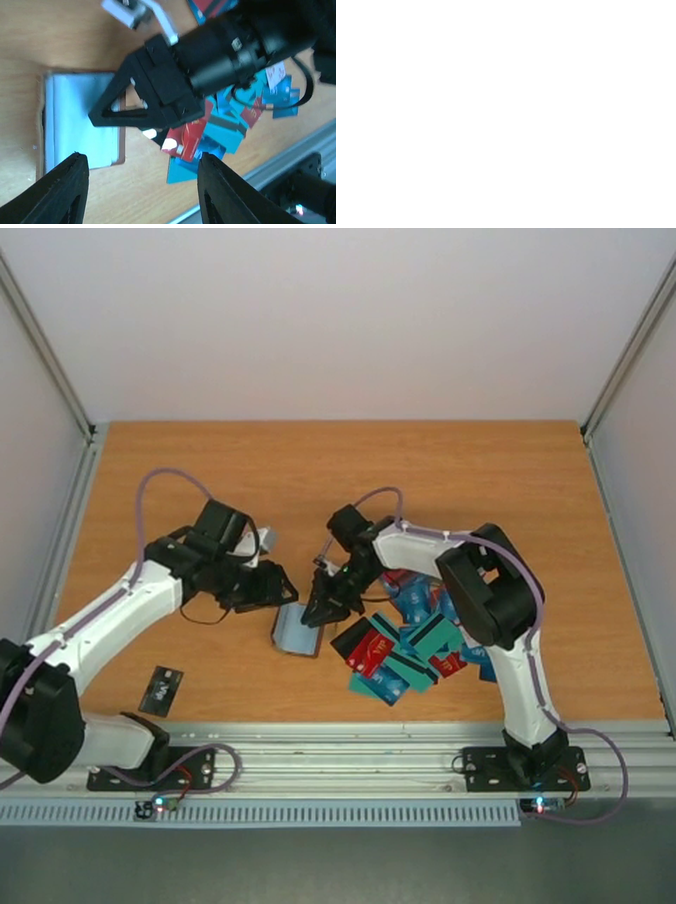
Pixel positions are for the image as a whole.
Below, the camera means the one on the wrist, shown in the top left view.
Distance the end effector must still advance to draw even with the holder at pixel (80, 127) in millimetres? Just the number.
112
Side of the holder at pixel (80, 127) with respect to the end effector: left or right?
left
